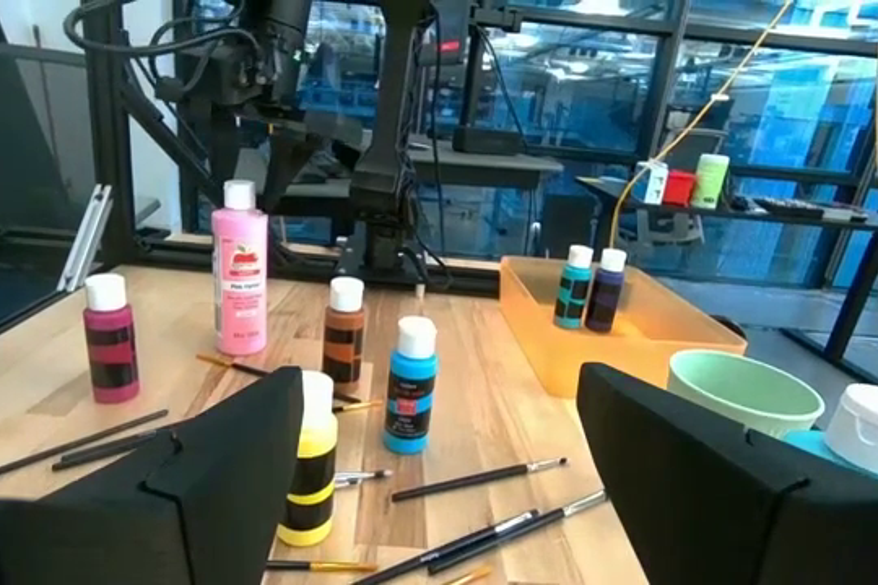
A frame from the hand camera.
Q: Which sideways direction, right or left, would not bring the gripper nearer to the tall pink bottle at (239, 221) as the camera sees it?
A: right
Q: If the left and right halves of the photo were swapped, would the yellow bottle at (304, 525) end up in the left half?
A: no
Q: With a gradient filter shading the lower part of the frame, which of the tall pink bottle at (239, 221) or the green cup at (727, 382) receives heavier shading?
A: the green cup
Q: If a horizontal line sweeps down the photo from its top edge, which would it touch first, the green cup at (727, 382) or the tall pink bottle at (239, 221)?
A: the tall pink bottle
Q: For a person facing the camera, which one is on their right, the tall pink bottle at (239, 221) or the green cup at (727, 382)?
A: the tall pink bottle
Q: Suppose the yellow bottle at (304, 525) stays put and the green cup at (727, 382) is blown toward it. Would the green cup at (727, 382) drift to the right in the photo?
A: no
